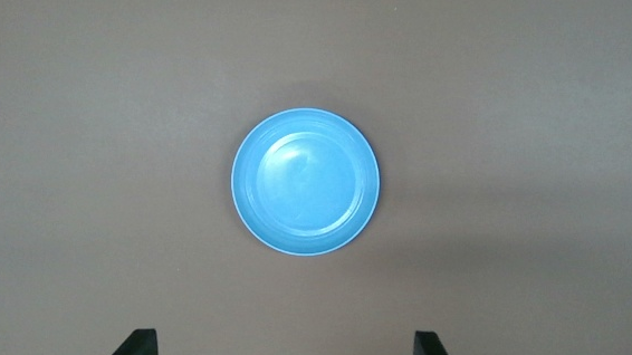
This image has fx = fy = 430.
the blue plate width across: 7.8 inches
